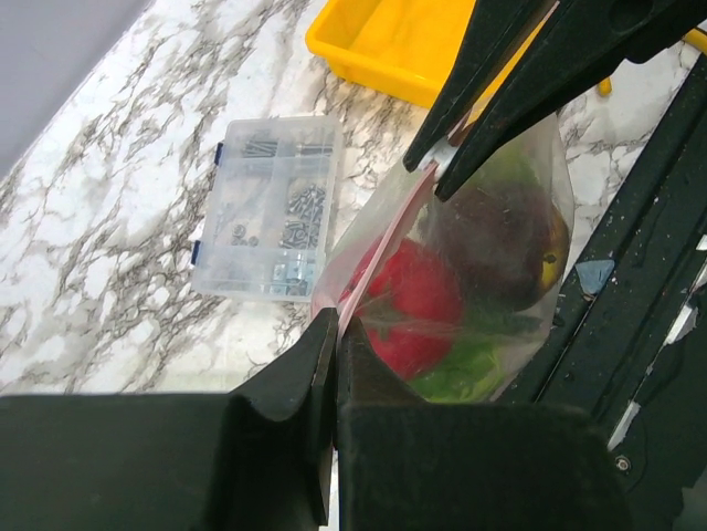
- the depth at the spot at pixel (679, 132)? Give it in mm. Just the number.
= 413
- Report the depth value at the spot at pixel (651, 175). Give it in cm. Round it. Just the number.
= 41
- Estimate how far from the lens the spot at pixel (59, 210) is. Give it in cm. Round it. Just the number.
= 58
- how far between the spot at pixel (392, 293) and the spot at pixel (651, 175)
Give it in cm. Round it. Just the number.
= 37
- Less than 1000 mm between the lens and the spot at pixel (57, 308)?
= Yep.
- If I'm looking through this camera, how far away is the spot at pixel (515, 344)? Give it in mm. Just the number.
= 247
